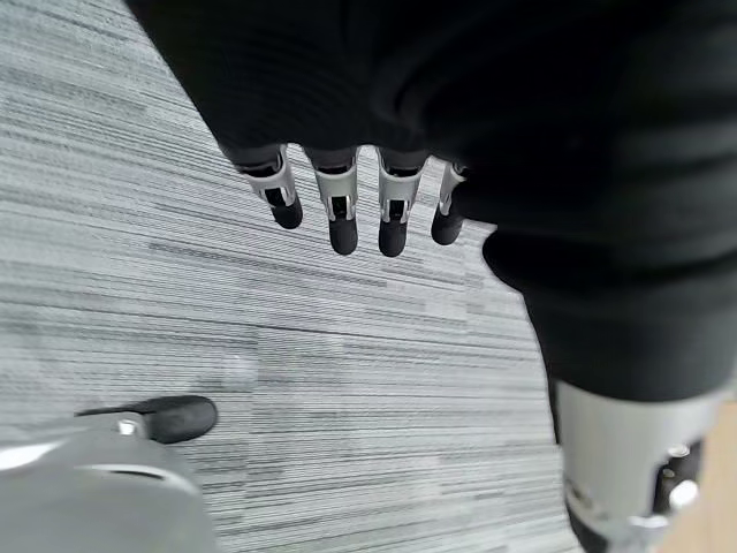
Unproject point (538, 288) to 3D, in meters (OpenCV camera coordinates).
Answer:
(0.031, -0.002, 0.068)

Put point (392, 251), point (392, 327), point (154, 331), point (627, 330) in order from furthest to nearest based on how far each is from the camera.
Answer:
point (392, 327)
point (154, 331)
point (392, 251)
point (627, 330)

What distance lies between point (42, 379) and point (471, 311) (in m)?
0.739

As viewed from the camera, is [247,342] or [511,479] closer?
[247,342]

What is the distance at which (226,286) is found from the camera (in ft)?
1.837

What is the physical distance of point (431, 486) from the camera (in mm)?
706

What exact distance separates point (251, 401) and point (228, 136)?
20.98 inches

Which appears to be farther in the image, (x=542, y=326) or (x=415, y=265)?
(x=415, y=265)

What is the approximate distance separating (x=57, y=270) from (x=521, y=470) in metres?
0.936

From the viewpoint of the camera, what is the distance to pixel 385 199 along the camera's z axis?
0.176 m

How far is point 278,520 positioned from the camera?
0.562 m

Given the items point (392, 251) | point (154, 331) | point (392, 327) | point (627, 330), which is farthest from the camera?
point (392, 327)

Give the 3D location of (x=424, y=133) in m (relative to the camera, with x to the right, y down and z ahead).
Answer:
(0.009, -0.032, 0.071)

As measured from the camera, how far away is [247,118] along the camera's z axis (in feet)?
0.274

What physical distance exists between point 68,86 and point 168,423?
0.483 metres

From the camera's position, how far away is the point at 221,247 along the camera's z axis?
56.4cm

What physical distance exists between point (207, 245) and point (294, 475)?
387mm

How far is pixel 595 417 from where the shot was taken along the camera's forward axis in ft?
0.245

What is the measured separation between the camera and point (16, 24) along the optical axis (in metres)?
0.470

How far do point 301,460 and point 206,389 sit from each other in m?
0.190

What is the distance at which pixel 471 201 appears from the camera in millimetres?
69

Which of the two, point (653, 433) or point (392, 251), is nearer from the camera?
point (653, 433)

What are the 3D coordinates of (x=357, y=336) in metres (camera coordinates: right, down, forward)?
(-0.036, 0.073, 0.666)
